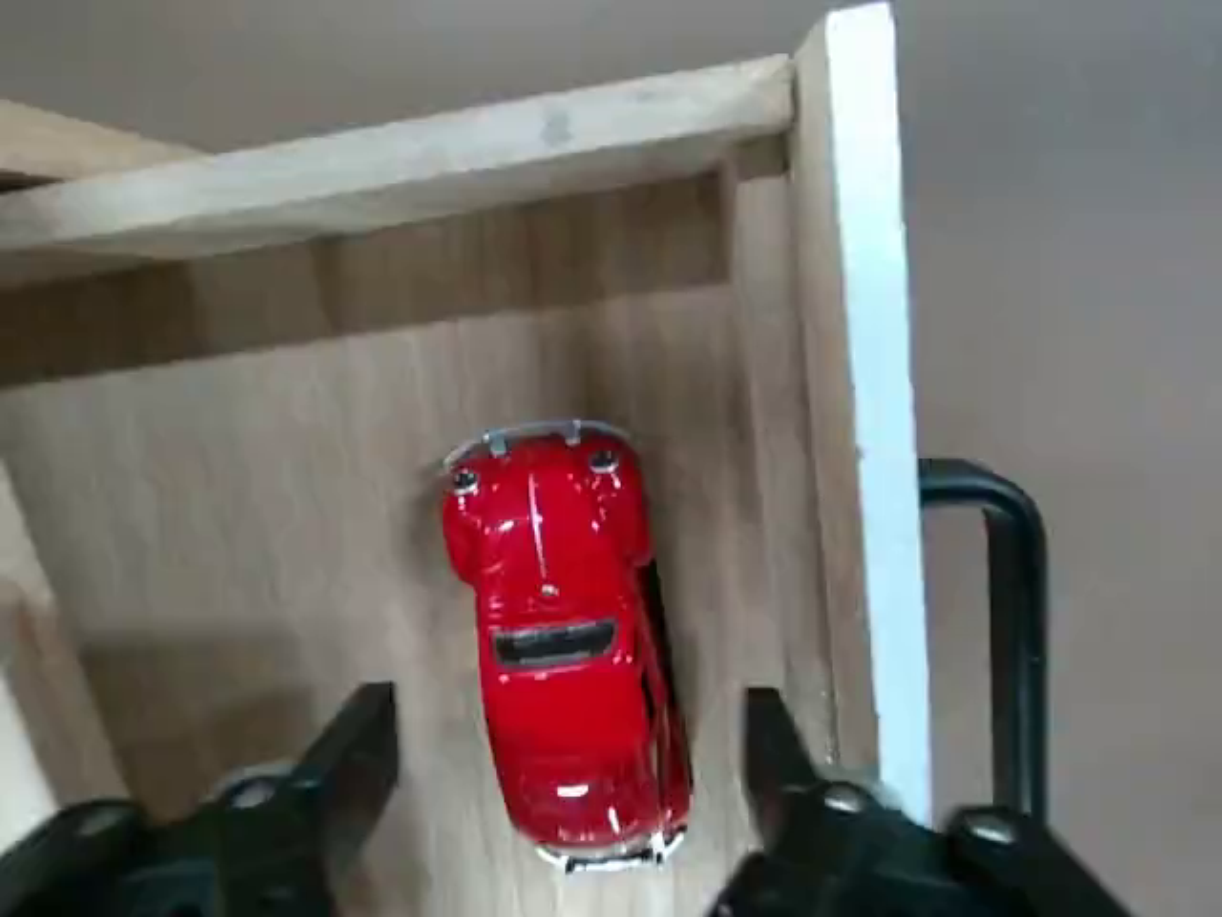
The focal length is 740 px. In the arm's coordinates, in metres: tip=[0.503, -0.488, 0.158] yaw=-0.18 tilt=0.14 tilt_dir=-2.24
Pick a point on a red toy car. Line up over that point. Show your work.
Red toy car: at (564, 660)
Where the gripper would land: (575, 709)
Gap right in the image ≈ -0.001 m
Gap up in the image ≈ 0.013 m
Image right, in the arm's axes = (cos(yaw), sin(yaw)) = (cos(-0.18), sin(-0.18)) = (0.984, -0.179)
Image up, in the arm's axes = (-sin(yaw), cos(yaw)) = (0.179, 0.984)
Move = gap right × image right + gap up × image up = -0.001 × (0.984, -0.179) + 0.013 × (0.179, 0.984) = (0.001, 0.013) m
Target = tip + move = (0.503, -0.488) + (0.001, 0.013) = (0.504, -0.475) m
Length of the move = √(0.001² + 0.013²) = 0.013 m
Lined up before the move (within 0.02 m)? 0.013 < 0.02, so yes
